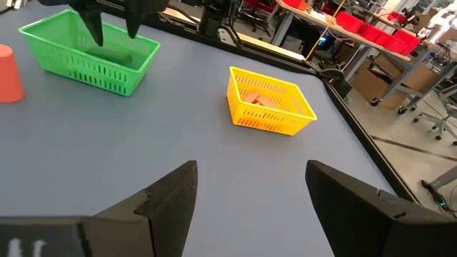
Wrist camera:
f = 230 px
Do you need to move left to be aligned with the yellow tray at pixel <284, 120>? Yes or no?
No.
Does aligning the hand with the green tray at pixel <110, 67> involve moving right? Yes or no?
No.
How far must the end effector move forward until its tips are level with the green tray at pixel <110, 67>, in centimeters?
22.0 centimeters.
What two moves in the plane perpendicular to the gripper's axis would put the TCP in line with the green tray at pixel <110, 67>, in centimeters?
16.9 centimeters to the left / 2.6 centimeters up.
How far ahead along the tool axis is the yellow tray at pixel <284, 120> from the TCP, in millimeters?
276 millimeters.
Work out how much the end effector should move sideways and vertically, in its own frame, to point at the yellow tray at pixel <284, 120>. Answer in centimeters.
8.3 centimeters to the right / 6.6 centimeters down.
